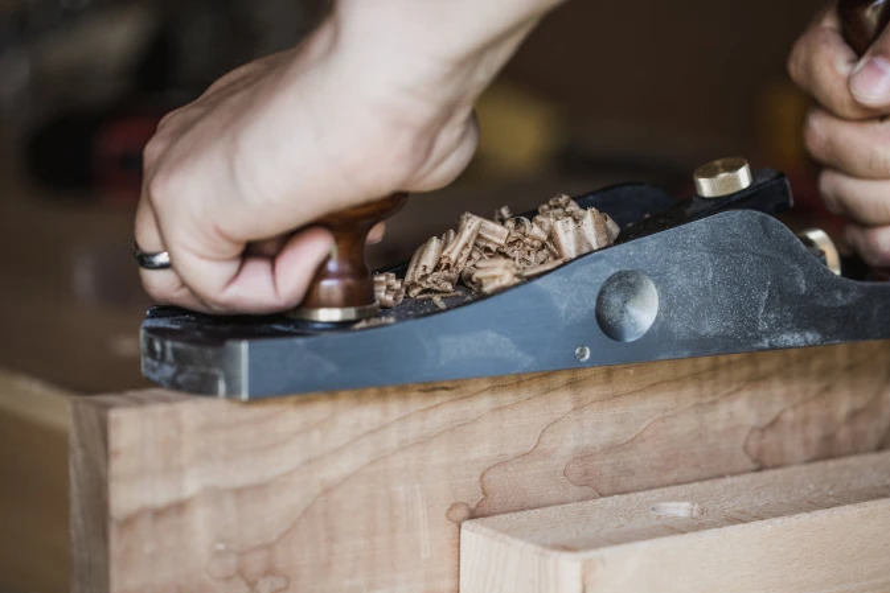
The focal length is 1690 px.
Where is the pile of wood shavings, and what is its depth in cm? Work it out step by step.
Position in the image: (499, 252)
Endpoints: (377, 289), (610, 218)
Span in the image = sqrt((610 - 377)**2 + (289 - 218)**2) = 244 px
True span ~ 9.0 cm
Depth = focal length * true span / span in the image = 1690 * 9.0 / 244 = 62.3 cm
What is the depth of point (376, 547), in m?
0.55
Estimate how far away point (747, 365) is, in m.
0.64
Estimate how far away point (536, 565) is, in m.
0.52
